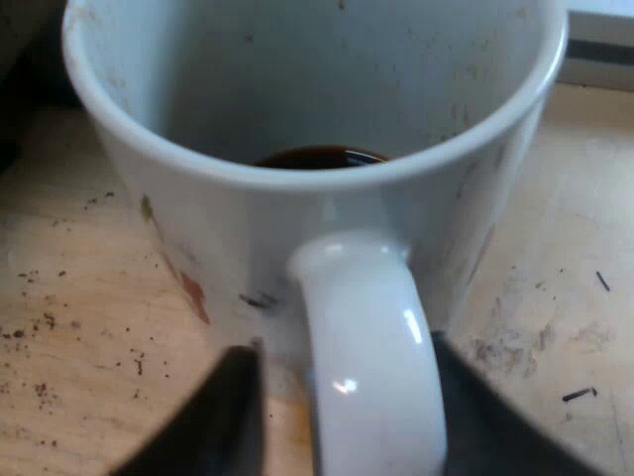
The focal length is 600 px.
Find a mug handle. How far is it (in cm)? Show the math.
Pixel: (371, 337)
Endpoints: (313, 364), (433, 348)
Apparent span = sqrt((433 - 313)**2 + (364 - 348)**2) = 121 px
Actual span ~ 1.7 cm
Distance = focal length * actual span / apparent span = 600 * 1.7 / 121 = 8.4 cm
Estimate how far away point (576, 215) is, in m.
0.196
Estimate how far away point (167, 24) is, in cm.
12.3
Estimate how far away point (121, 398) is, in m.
0.165
